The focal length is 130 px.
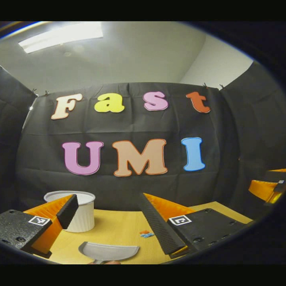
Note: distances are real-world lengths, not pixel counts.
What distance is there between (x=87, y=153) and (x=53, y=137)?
9.26 inches

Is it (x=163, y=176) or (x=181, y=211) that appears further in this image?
(x=163, y=176)

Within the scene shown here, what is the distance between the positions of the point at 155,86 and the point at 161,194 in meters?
0.671

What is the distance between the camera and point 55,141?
555 millimetres

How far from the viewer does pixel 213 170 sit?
60.8 centimetres

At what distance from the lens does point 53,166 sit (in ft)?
1.728

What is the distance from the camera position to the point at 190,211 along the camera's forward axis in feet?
0.283

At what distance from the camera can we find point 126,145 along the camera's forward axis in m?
0.597

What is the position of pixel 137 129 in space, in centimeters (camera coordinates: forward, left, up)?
(62.4, 2.7, 7.9)

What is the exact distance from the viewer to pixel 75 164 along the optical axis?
55.1 cm

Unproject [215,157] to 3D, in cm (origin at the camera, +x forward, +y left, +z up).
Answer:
(61.5, -41.3, -8.8)

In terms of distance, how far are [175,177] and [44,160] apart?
0.702 metres

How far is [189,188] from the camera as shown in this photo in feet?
1.951

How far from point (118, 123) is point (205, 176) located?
1.857 ft

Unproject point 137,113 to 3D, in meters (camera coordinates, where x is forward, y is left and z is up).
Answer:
(0.642, 0.023, 0.177)

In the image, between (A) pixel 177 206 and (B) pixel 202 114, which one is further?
(B) pixel 202 114

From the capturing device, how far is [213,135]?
2.077 feet

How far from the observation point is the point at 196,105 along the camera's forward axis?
26.67 inches

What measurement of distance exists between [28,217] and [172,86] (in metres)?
0.863

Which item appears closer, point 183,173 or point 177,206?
point 177,206

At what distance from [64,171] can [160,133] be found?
21.22 inches
